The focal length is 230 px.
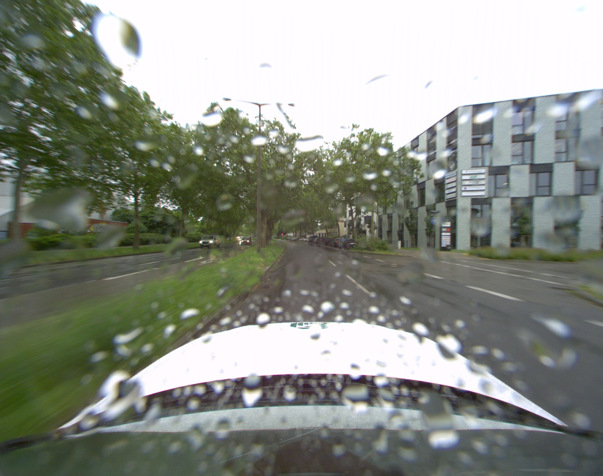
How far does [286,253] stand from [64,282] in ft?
49.4

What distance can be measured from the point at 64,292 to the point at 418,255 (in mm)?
20483

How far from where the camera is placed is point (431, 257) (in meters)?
16.7

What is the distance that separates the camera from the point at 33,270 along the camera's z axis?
1074cm

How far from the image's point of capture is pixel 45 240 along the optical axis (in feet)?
71.5

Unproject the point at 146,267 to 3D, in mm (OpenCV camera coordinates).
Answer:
(-8260, 1572, 11732)

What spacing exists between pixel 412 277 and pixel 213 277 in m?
7.00

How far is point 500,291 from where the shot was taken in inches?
249

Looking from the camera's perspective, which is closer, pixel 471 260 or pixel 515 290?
pixel 515 290

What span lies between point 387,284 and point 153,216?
50.7 metres

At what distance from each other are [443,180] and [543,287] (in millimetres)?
28052

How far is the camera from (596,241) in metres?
24.6

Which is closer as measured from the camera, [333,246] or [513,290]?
[513,290]

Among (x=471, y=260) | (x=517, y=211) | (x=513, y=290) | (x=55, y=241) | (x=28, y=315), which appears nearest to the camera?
(x=28, y=315)

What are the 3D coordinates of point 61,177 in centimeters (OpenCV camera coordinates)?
(-2125, -504, 1961)

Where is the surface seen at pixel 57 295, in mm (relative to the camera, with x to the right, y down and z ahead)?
(-6403, 1508, 5818)

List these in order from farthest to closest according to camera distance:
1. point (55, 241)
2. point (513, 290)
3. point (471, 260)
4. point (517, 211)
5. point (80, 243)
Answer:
point (517, 211) → point (80, 243) → point (55, 241) → point (471, 260) → point (513, 290)

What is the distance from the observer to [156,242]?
39320 mm

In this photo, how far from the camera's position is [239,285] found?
6.16 metres

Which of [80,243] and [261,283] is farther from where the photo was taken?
[80,243]

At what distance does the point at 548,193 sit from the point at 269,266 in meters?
34.9

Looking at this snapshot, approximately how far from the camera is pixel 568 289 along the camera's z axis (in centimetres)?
677

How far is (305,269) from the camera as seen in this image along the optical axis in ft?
35.9
